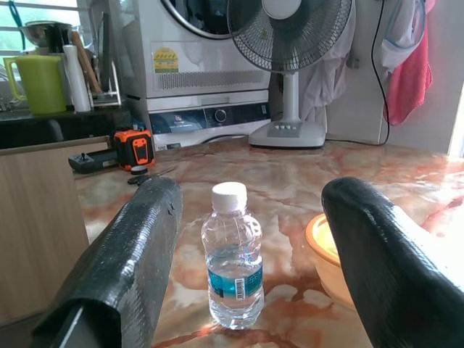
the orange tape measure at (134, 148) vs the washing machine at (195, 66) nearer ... The orange tape measure.
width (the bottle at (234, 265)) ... 49 mm.
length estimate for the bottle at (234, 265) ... 134 mm.
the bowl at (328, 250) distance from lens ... 278 mm.
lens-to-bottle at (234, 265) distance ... 242 mm.
